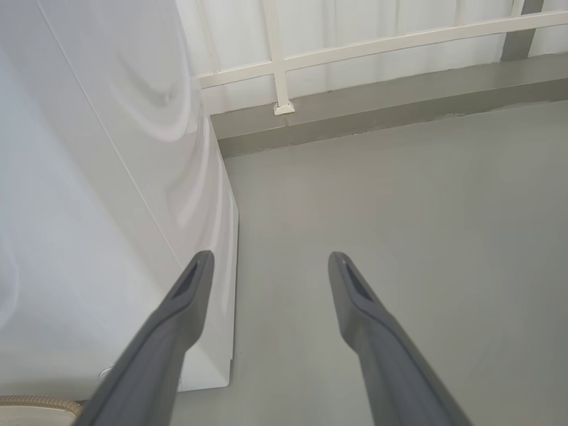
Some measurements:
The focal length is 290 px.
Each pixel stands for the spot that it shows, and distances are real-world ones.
The distance separating the point at (534, 63) and the point at (293, 360) is roughly 1.349 m.
Taking depth into account, the point at (234, 78) and the point at (156, 84) are 0.766 m apart.
Measured from the camera, the point at (63, 216) is 0.195 m away.
In camera coordinates, the point at (293, 360) has a depth of 0.451 m.
